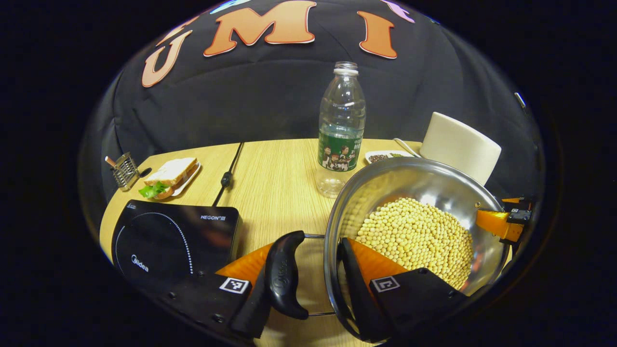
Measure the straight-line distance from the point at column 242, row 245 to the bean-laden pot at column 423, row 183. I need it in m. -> 0.288 m
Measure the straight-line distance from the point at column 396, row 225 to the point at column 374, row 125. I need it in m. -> 0.448 m
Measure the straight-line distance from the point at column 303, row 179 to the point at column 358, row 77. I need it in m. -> 0.410 m
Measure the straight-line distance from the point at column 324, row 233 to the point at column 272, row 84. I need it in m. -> 0.461 m
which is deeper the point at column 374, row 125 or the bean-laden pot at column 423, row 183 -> the point at column 374, row 125
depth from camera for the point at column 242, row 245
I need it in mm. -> 174 mm
